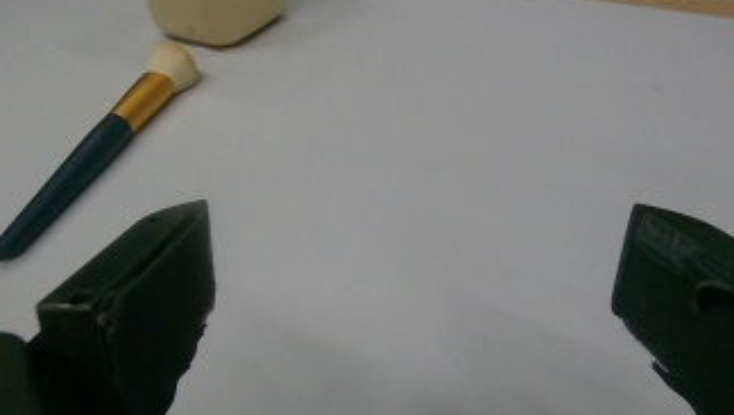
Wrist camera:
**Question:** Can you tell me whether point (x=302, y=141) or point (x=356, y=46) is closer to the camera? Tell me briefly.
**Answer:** Point (x=302, y=141), I think.

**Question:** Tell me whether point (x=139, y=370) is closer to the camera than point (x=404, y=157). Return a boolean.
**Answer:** true

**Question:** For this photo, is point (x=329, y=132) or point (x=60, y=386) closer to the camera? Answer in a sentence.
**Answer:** Point (x=60, y=386) is closer.

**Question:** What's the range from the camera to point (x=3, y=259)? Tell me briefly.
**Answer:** About 21.4cm from the camera.

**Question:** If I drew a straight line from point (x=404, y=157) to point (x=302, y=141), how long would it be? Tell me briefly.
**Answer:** Roughly 5.8cm.

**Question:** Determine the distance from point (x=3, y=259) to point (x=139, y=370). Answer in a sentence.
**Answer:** I'd say 19.4cm.

